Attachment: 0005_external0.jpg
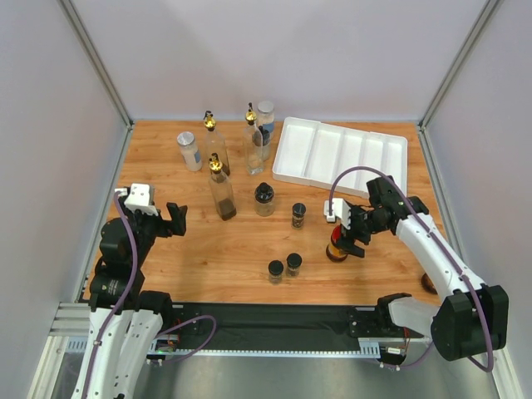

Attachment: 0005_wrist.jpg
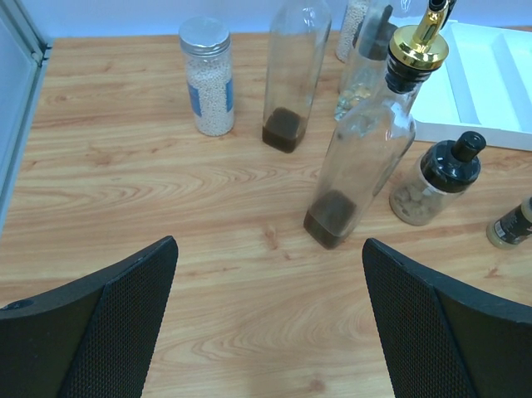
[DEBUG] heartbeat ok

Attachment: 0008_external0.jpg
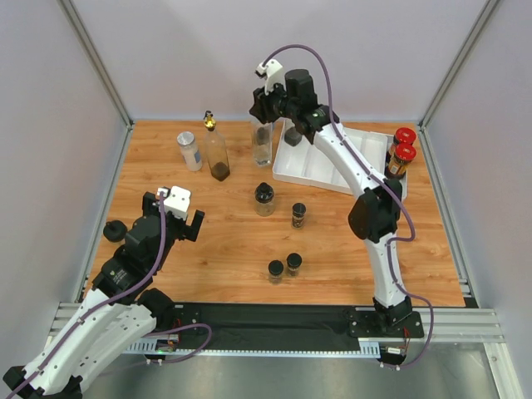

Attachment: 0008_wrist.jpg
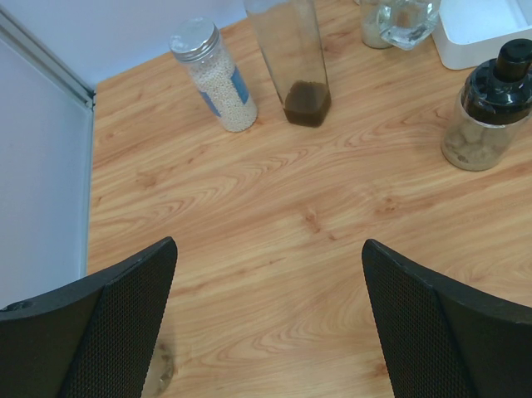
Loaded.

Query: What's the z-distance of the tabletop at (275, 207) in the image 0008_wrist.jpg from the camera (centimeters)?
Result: 41.1 centimeters
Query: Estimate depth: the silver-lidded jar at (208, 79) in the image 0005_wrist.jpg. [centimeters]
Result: 39.2 centimeters
